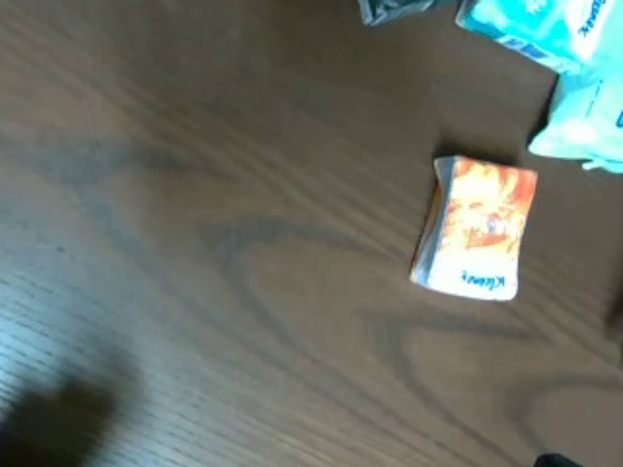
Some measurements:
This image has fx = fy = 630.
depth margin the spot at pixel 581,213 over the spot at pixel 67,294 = 3.6 inches
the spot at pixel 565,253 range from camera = 16.1 inches
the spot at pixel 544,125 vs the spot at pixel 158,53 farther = The spot at pixel 544,125
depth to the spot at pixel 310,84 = 14.2 inches
